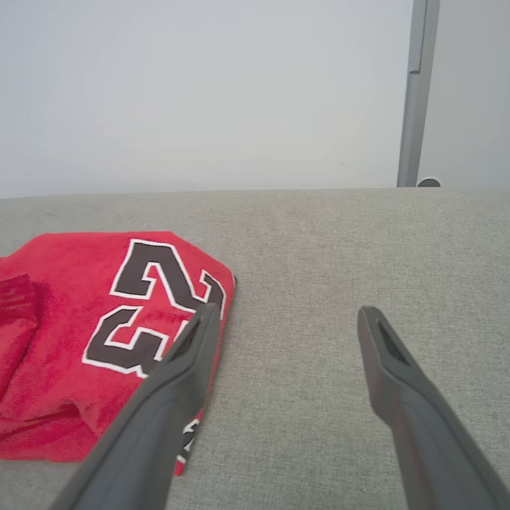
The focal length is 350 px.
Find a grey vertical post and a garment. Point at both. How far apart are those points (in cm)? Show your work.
Grey vertical post: at (424, 18), depth ≈ 50.8 cm
Garment: at (75, 309), depth ≈ 23.3 cm
Offset in the image plane ≈ 52.3 cm
Depth offset = 50.8 − 23.3 = 27.5 cm
Total distance = √(offset in the image plane² + depth offset²) = √(52.3² + 27.5²) = 59.1 cm
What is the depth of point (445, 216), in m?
0.369
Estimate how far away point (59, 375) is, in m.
0.209
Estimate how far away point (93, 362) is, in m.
0.206
